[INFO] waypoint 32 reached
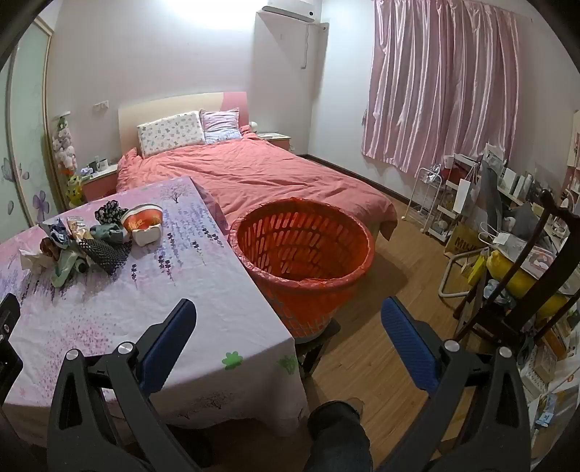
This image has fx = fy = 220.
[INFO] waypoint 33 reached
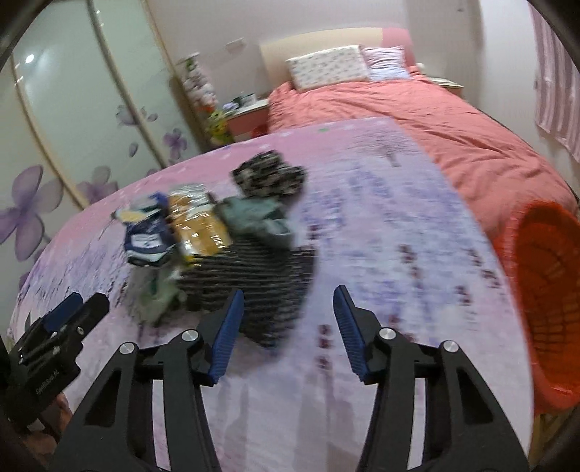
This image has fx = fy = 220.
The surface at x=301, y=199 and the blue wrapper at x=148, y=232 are 0.17 m apart.
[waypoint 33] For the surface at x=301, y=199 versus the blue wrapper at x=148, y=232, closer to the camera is the blue wrapper at x=148, y=232.
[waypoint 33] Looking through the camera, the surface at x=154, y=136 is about 1.35 m away.
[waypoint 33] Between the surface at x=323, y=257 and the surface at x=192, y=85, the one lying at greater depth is the surface at x=192, y=85.
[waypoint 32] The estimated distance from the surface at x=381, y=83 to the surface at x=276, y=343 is 2.71 m.
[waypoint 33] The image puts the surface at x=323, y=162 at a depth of 0.30 m.
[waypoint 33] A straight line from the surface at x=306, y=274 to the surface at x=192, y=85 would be 2.17 m long.
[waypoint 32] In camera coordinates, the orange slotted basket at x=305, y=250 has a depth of 0.58 m.
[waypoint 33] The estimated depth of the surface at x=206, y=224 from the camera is 0.19 m.
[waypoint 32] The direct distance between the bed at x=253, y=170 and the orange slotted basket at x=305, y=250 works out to 1.00 m.
